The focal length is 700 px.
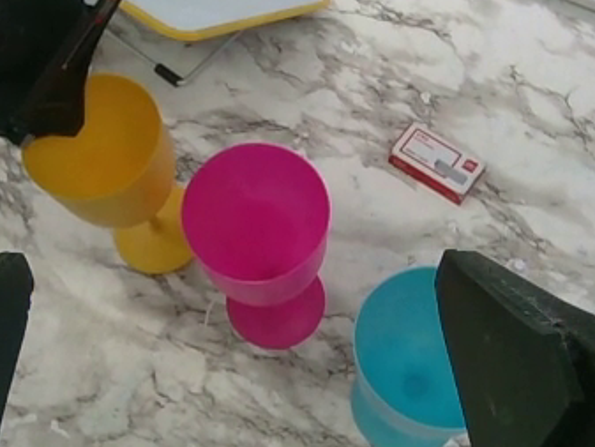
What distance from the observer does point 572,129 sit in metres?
0.585

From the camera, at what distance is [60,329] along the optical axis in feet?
1.732

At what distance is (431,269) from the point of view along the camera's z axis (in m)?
0.363

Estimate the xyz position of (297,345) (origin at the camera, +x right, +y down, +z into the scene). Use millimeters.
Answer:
(0, 89, 518)

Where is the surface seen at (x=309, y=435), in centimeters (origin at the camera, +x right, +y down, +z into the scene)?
(0.8, 14.6, 49.3)

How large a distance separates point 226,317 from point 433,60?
0.956 ft

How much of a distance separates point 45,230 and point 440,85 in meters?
0.358

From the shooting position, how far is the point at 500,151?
0.579 m

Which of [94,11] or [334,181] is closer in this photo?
[94,11]

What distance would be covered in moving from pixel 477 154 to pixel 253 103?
0.195m

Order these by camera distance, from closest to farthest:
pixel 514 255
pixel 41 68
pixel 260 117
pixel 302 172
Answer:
pixel 41 68 → pixel 302 172 → pixel 514 255 → pixel 260 117

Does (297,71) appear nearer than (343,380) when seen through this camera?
No

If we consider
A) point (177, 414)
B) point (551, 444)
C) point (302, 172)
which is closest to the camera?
point (551, 444)

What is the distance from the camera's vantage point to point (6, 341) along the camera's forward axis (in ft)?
0.437

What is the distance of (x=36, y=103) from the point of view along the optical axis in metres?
0.337

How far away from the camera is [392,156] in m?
0.567

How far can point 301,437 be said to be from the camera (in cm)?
49.2

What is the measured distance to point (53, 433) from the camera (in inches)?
19.58

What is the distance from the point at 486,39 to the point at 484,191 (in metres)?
0.155

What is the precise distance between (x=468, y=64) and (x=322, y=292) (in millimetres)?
249

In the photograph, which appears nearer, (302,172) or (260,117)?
(302,172)

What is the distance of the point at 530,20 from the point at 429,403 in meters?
0.404

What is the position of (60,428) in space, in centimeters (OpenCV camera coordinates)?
(-16.9, 14.6, 49.8)
